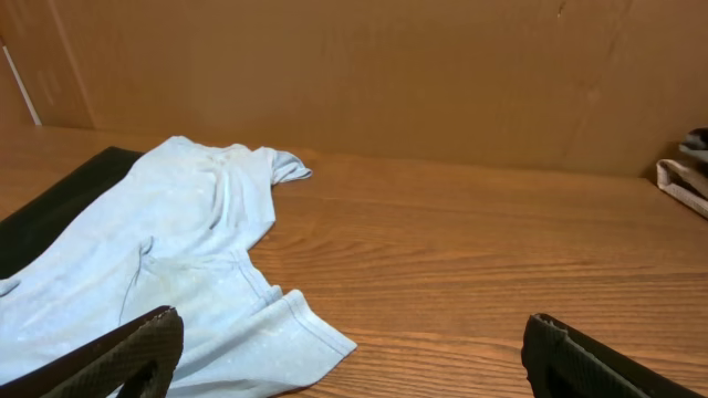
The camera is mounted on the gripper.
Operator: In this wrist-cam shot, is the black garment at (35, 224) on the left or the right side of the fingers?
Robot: Left, I think.
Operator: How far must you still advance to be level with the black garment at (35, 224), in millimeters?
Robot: 243 mm.
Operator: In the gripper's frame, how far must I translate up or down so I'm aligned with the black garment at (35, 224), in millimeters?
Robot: Go 110 mm down.
